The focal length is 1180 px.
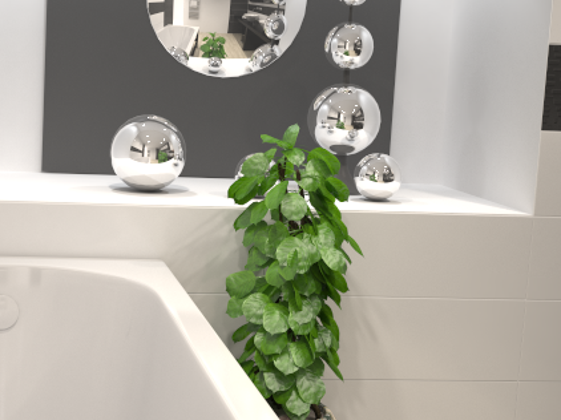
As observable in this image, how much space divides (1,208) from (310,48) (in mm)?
1522

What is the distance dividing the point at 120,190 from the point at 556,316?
1520mm

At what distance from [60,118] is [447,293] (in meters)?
1.57

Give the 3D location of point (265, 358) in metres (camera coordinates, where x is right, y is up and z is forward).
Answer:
(-0.05, -0.43, 3.47)

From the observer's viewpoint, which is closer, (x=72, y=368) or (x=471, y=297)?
(x=72, y=368)

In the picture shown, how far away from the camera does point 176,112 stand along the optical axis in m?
4.49

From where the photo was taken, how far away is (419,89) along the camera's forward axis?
4731 millimetres

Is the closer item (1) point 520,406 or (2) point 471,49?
(1) point 520,406

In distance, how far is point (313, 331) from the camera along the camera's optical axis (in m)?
3.53

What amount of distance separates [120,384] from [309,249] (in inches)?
26.6

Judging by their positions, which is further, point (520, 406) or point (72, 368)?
point (520, 406)

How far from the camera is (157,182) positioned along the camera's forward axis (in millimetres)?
3942

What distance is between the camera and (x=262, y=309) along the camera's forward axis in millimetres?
3481

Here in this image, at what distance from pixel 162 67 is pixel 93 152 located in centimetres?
42

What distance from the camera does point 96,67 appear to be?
4401 mm

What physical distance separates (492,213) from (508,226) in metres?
0.07

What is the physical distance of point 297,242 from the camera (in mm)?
3453

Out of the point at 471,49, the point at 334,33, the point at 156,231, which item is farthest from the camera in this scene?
the point at 471,49

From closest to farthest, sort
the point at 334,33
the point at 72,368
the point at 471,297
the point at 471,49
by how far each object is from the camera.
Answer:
the point at 72,368
the point at 471,297
the point at 334,33
the point at 471,49

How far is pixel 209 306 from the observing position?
378cm

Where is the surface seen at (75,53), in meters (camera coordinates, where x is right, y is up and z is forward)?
(-0.77, 0.59, 4.37)

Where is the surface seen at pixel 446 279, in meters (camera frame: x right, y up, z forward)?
(0.54, -0.23, 3.96)

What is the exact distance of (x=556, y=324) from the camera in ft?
13.3
